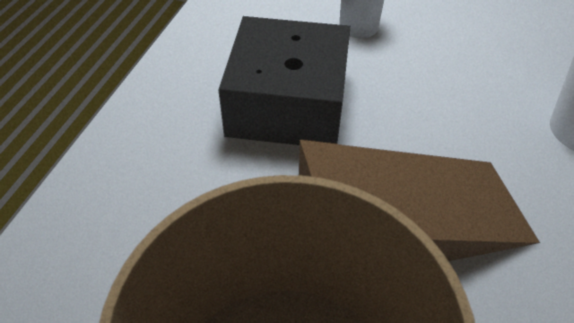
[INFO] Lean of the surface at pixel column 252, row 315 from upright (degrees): 90
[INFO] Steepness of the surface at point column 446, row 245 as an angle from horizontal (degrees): 90
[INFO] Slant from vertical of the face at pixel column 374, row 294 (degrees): 0
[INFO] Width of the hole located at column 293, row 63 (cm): 1.3
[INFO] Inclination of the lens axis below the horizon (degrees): 50
